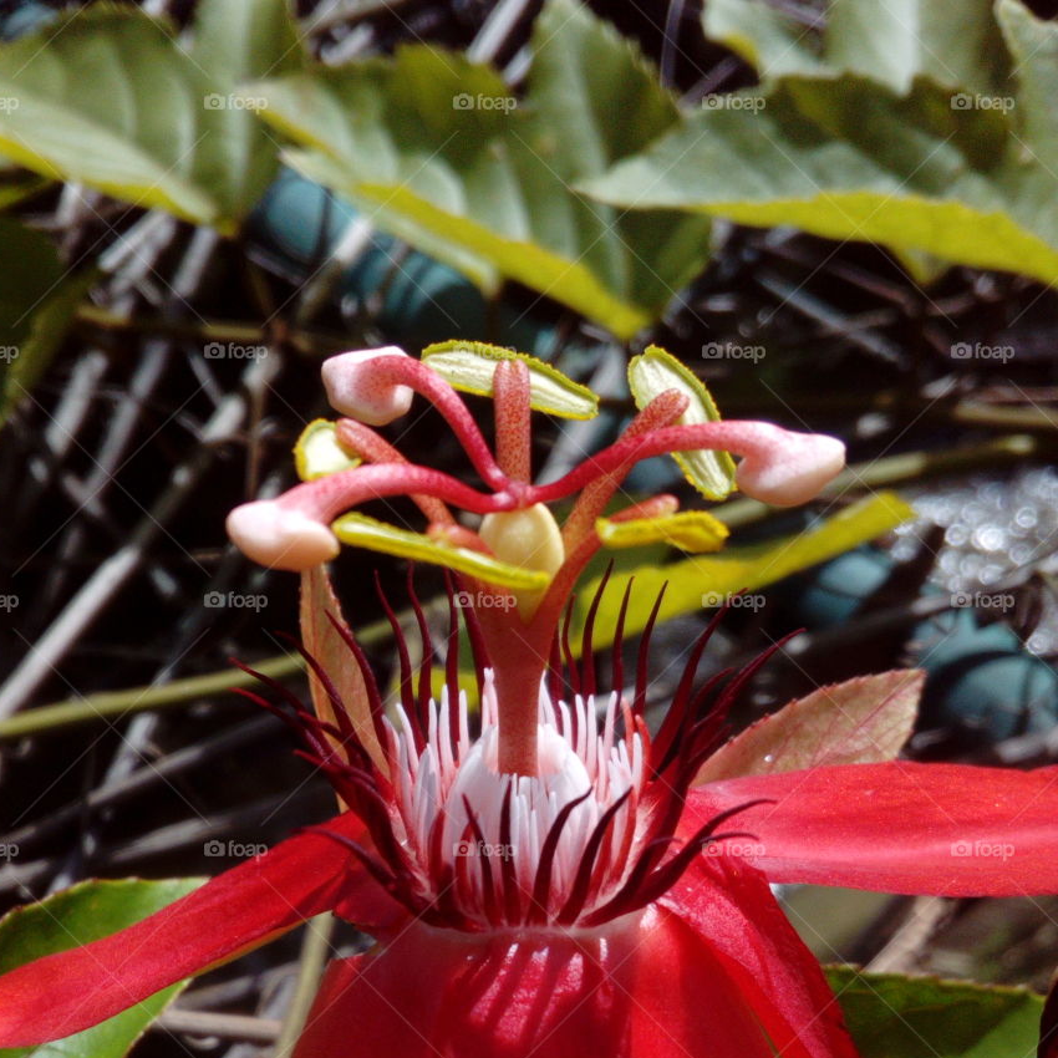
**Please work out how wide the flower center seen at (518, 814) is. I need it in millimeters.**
I'd say 20 millimeters.

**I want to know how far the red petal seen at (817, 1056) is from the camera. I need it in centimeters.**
I'd say 18.6 centimeters.

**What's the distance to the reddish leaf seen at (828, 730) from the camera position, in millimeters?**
I'd say 219 millimeters.

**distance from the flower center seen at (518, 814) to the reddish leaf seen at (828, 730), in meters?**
I'd say 0.037 meters.

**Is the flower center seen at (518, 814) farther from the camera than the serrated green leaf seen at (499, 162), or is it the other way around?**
I'd go with the serrated green leaf.

